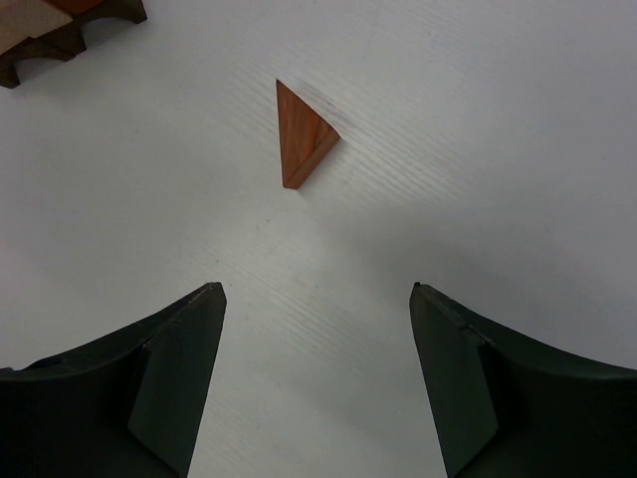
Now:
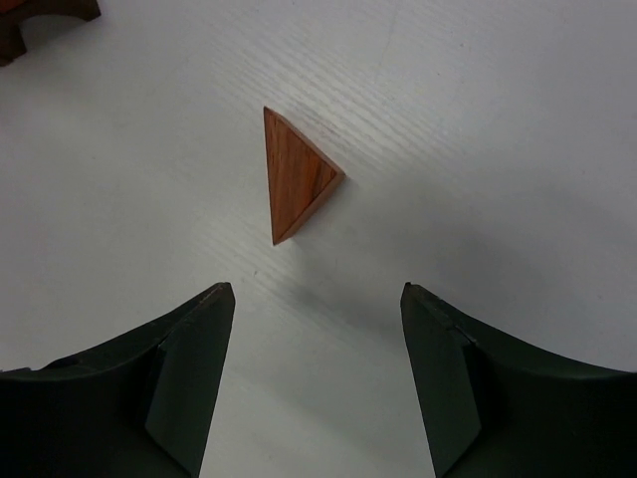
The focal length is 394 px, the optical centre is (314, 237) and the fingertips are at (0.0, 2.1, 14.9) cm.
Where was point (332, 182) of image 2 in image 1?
[330, 137]
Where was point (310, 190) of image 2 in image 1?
[312, 142]
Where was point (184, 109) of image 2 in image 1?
[212, 89]
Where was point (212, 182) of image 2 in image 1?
[233, 145]
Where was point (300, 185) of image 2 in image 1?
[304, 137]
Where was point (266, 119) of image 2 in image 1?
[278, 88]
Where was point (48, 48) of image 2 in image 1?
[103, 46]
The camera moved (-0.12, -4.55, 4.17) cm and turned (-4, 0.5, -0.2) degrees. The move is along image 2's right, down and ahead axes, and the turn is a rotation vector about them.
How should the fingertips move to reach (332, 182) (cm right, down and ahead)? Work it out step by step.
In image 1: (330, 137)
Lens distortion: small
Corrected for the turn = (330, 137) rotated by (4, -0.5, 0.2) degrees = (327, 107)
Parallax in y = 107 - 182 = -75 px
Pixels from centre = 107 - 237 = -130 px
Depth = (focal length * move down - pixels from centre * move ahead) / parallax = (394 * (-4.55) - (-130) * 4.17) / (-75) = (-1792.7 - (-542.1)) / (-75) = -1250.6 / (-75) = 16.7 cm
Right of the camera = (x - centre x) * depth / focal length = (332 - 314) * 16.7 / 394 = 0.8 cm
Down from the camera = (y - centre y) * depth / focal length = (182 - 237) * 16.7 / 394 = -2.3 cm
From the fingertips = (right, down, depth) - fingertips = (0.8, -2.3, 16.7) - (0.0, 2.1, 14.9) = (0.8, -4.4, 1.8) cm
Between the fingers? no
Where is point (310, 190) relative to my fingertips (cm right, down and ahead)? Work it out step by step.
In image 1: (312, 142)
Lens distortion: small
Corrected for the turn = (312, 142) rotated by (4, -0.5, 0.2) degrees = (309, 112)
Parallax in y = 112 - 190 = -78 px
Pixels from centre = 112 - 237 = -125 px
Depth = (focal length * move down - pixels from centre * move ahead) / parallax = (394 * (-4.55) - (-125) * 4.17) / (-78) = (-1792.7 - (-521.25)) / (-78) = -1271.45 / (-78) = 16.3 cm
Right of the camera = (x - centre x) * depth / focal length = (310 - 314) * 16.3 / 394 = -0.2 cm
Down from the camera = (y - centre y) * depth / focal length = (190 - 237) * 16.3 / 394 = -1.9 cm
From the fingertips = (right, down, depth) - fingertips = (-0.2, -1.9, 16.3) - (0.0, 2.1, 14.9) = (-0.2, -4.0, 1.4) cm
Between the fingers? no
